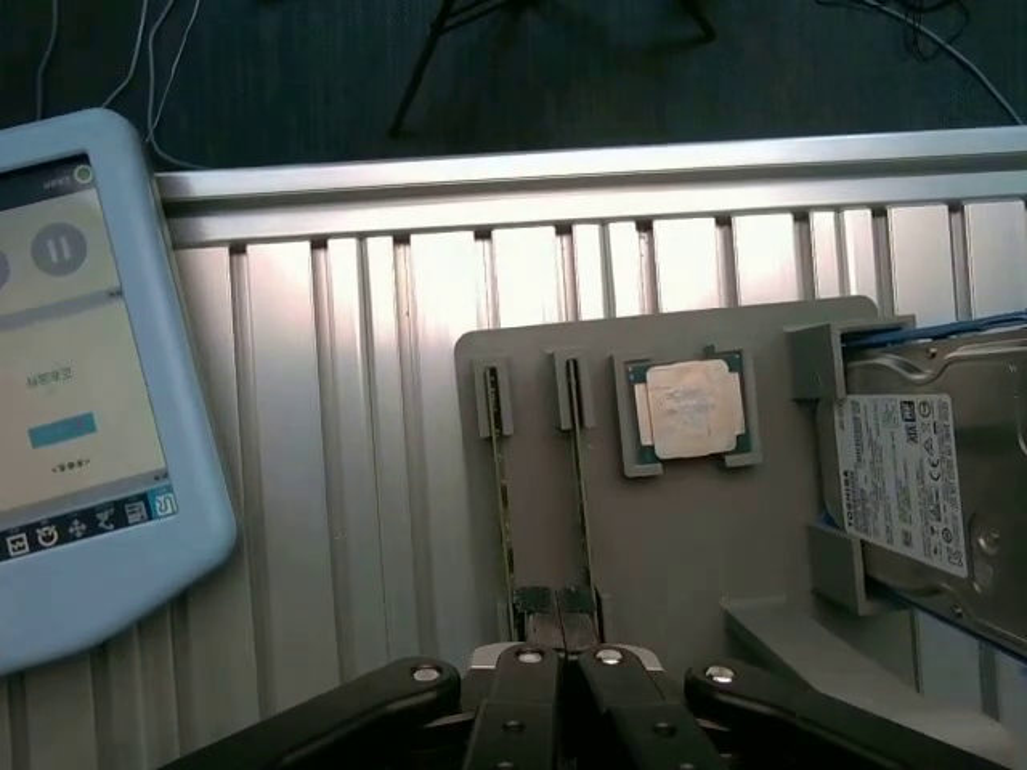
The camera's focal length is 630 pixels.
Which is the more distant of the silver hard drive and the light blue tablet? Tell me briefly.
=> The light blue tablet, it's more distant.
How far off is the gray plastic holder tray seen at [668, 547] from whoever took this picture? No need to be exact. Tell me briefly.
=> It's roughly 30 centimetres from the lens.
